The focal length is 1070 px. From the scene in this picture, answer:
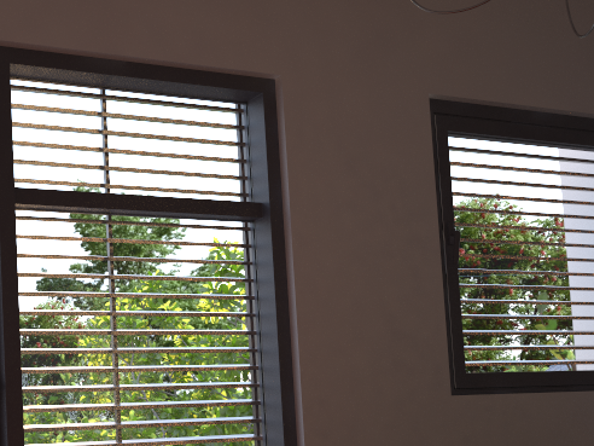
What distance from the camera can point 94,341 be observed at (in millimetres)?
3877

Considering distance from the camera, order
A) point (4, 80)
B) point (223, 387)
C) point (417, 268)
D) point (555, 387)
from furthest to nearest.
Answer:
point (555, 387) → point (417, 268) → point (223, 387) → point (4, 80)

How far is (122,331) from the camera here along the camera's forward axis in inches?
155

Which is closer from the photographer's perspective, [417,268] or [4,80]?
[4,80]

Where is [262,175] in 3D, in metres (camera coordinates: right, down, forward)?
(-0.14, -0.19, 4.32)

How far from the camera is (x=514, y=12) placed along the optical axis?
5.11m

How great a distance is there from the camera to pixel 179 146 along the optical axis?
4241 mm

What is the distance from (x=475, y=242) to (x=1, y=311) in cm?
218

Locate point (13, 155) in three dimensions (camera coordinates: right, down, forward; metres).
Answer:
(-1.03, -0.25, 3.86)

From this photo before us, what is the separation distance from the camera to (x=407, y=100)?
4678 mm

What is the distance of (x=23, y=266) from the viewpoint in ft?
12.4

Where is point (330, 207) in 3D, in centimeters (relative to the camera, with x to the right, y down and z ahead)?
(13, -6, 435)

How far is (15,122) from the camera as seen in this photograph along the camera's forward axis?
3.89 metres

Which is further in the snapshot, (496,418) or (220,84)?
(496,418)

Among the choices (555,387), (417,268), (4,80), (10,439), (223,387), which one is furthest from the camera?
(555,387)

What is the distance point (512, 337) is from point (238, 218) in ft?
4.61

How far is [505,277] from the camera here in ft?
16.0

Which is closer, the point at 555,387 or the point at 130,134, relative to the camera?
the point at 130,134

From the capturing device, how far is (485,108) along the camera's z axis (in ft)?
16.3

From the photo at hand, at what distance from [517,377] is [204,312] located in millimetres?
1496

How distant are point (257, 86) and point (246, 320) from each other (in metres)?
0.93

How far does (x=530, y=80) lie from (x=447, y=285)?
3.52 ft

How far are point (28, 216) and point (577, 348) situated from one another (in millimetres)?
2616
